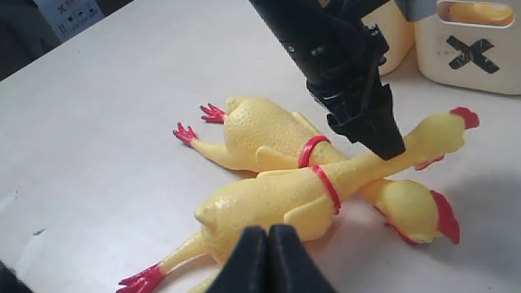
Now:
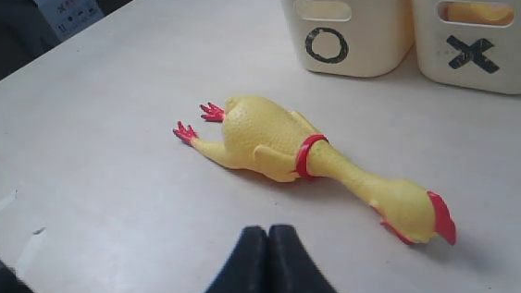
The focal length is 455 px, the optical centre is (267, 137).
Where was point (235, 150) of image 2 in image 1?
[237, 151]
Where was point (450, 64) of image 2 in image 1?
[450, 64]
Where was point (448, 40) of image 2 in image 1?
[448, 40]
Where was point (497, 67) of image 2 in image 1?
[497, 67]
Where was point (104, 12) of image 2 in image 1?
[104, 13]
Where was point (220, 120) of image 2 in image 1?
[221, 121]
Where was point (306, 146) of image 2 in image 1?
[309, 147]
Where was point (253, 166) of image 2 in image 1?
[255, 168]
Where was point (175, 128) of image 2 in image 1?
[175, 129]
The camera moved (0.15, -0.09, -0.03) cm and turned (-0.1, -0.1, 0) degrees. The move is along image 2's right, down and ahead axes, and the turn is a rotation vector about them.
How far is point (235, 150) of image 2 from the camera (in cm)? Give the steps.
In image 1: (237, 151)
Lens distortion: small
Corrected for the turn = (237, 151) rotated by (0.1, 0.1, 0) degrees = (238, 150)
Parallax in x = 238 - 235 = 3 px, too small to triangulate
Depth ~ 50.7 cm
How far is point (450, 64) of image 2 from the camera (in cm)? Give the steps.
In image 1: (450, 64)
Lens distortion: small
Corrected for the turn = (450, 64) rotated by (0.1, 0.1, 0) degrees = (451, 63)
Parallax in x = 451 - 450 = 1 px, too small to triangulate
Depth ~ 53.8 cm
